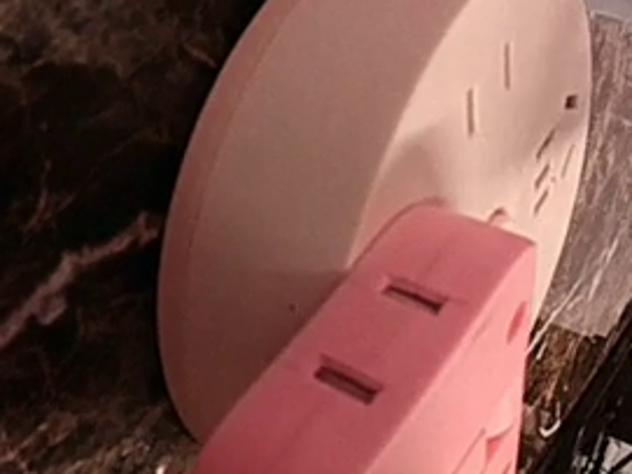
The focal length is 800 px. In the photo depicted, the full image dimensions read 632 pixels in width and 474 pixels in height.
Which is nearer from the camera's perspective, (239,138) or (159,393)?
(239,138)

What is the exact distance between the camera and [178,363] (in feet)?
0.359

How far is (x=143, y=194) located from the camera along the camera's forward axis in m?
0.101

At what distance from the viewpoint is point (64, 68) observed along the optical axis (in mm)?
84

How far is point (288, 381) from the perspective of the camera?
0.264 feet

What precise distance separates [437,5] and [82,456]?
3.08 inches

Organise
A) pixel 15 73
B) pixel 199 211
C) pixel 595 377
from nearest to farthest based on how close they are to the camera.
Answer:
1. pixel 15 73
2. pixel 199 211
3. pixel 595 377

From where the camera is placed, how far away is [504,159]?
124 mm

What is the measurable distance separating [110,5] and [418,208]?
1.72 inches

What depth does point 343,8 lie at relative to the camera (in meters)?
0.099

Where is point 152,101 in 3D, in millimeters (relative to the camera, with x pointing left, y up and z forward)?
(20, 17, 97)

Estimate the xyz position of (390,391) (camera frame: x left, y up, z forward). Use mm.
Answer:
(-7, -15, 78)

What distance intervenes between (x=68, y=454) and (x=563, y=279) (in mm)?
258

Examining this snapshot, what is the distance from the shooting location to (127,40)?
0.090 meters

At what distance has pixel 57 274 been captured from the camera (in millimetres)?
93

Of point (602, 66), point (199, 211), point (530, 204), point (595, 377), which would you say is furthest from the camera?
point (595, 377)

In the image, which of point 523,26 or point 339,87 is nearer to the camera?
point 339,87

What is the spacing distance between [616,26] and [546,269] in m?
0.157

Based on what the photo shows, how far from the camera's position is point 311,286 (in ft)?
0.309

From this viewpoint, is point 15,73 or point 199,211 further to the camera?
point 199,211

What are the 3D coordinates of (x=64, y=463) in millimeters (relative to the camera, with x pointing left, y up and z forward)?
(35, -32, 106)

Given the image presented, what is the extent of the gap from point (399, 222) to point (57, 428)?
53mm

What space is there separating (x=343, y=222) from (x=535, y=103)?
0.054 metres
